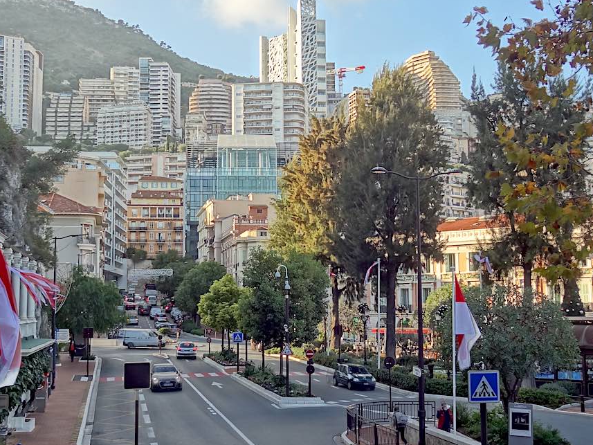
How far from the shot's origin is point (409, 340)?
5979 centimetres

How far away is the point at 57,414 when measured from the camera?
34.5m

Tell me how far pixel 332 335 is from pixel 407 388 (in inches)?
1113

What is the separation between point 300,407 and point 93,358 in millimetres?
30995

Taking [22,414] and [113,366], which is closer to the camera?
[22,414]

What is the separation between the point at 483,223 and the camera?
6542 cm

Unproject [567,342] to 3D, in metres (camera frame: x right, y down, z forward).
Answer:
(9.12, 4.03, 27.08)

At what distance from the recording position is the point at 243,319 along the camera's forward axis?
1882 inches

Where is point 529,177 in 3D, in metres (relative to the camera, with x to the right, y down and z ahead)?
(8.99, -1.73, 30.96)

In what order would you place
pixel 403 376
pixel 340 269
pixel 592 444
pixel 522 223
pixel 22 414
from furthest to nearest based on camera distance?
pixel 340 269 → pixel 403 376 → pixel 22 414 → pixel 592 444 → pixel 522 223

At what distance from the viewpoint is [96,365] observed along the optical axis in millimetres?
57025

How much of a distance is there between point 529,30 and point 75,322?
183ft

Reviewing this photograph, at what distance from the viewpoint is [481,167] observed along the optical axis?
1560 inches

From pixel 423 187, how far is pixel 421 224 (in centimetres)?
222

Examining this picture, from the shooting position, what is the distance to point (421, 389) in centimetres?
2581

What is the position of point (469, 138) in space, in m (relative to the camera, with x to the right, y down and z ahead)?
(8.31, -4.05, 38.64)

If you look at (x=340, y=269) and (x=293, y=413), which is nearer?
(x=293, y=413)

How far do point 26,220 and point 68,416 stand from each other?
64.5 ft

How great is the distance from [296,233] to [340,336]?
28.8 feet

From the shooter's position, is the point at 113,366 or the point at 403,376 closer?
the point at 403,376

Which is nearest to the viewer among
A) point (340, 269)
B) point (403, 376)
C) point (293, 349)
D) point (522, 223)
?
point (522, 223)

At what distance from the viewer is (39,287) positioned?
27.0m

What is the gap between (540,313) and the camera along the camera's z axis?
27.3 m
